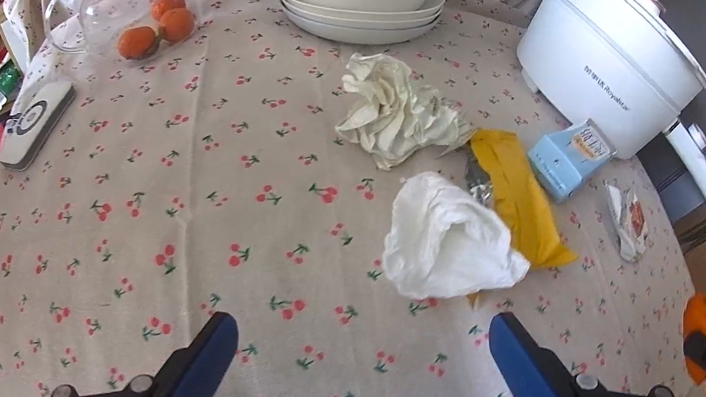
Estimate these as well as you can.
In reality, the white tissue near (446,246) is 0.069 m wide.
